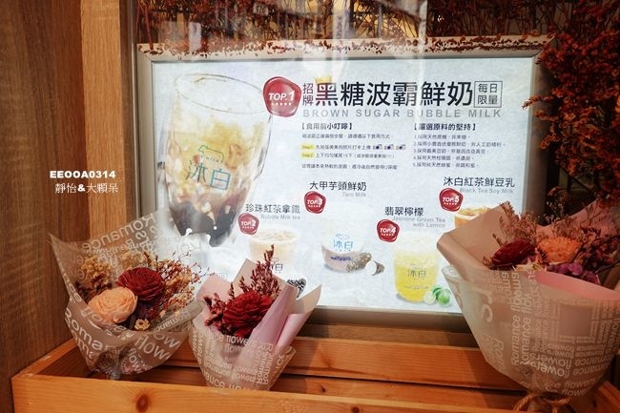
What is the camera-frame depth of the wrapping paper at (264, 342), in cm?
54.5
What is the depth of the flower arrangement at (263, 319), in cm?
54.5
